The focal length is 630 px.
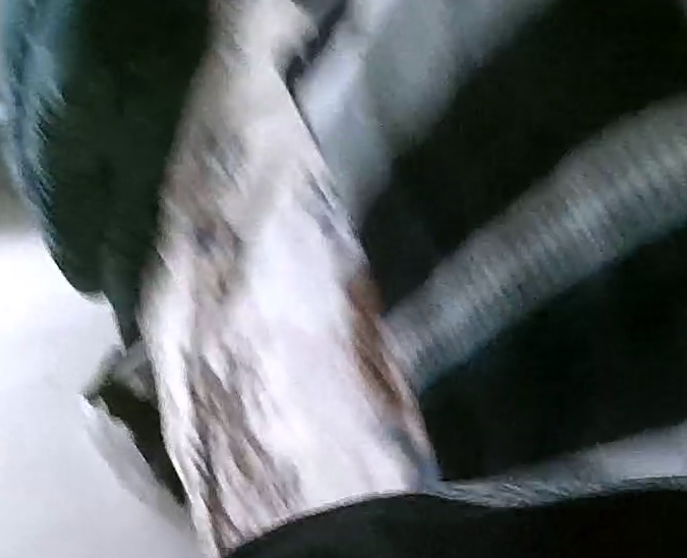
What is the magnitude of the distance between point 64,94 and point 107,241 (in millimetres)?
384

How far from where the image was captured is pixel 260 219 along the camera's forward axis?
0.615 meters

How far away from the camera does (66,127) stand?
0.799 meters

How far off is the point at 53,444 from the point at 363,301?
1.687 meters

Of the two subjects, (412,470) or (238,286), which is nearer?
(412,470)

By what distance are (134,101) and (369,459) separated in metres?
0.604

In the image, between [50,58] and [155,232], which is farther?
[155,232]

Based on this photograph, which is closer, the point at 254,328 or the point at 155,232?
the point at 254,328

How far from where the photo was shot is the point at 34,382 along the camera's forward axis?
186.4cm

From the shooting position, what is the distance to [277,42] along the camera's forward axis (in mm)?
557

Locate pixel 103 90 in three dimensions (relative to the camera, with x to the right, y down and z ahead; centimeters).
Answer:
(-32.1, -26.7, 76.9)

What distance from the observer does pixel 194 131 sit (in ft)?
2.567

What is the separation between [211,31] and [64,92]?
20.3 cm

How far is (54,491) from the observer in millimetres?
1689

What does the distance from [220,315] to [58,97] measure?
37.2 centimetres

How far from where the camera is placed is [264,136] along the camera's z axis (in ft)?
1.946

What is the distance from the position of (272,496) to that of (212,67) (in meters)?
0.514

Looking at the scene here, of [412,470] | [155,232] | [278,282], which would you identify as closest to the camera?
[412,470]

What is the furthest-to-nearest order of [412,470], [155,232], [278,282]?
[155,232] > [278,282] > [412,470]

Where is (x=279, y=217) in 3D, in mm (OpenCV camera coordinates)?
(-59, -58, 576)

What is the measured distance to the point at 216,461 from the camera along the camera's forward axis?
0.887 metres

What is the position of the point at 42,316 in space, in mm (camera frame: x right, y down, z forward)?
(-1059, 69, 2017)

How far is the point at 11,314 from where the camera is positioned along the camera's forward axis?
6.438ft
